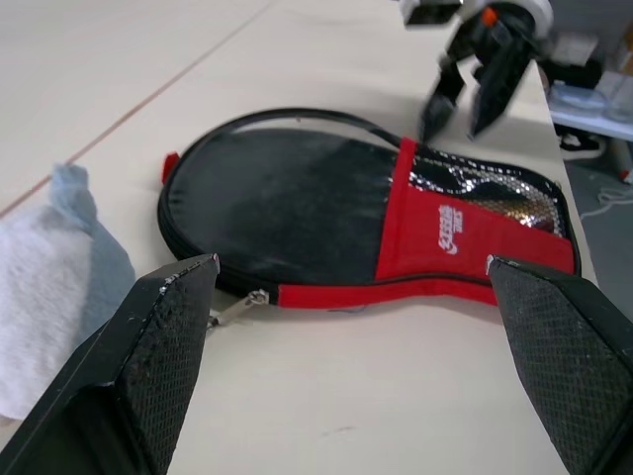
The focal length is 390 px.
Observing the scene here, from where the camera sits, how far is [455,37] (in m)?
0.325

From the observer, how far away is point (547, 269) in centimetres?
8.5

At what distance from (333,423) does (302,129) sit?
23.6 centimetres

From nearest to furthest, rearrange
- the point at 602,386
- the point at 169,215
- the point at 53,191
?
the point at 602,386
the point at 53,191
the point at 169,215

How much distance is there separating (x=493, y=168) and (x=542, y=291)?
261 millimetres

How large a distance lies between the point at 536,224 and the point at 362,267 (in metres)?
0.142

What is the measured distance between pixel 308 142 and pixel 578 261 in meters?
0.215

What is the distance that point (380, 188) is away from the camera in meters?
0.291

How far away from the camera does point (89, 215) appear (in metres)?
0.154

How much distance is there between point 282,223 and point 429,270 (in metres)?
0.098

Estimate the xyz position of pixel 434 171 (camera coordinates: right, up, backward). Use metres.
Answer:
(0.092, 0.053, -0.305)

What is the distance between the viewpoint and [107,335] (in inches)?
2.45

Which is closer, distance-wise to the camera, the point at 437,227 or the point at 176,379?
the point at 176,379

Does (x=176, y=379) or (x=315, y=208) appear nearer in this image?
(x=176, y=379)

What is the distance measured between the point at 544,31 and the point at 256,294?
29.3 cm

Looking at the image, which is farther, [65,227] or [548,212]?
[548,212]

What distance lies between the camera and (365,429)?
0.182m

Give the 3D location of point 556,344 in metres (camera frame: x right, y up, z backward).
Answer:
(0.045, -0.020, -0.073)

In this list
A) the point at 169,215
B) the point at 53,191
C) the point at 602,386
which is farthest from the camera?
the point at 169,215

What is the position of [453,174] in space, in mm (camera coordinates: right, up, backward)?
(107, 51, -306)

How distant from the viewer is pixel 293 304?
221 millimetres

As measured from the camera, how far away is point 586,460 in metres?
0.064

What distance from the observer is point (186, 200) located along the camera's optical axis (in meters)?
0.261
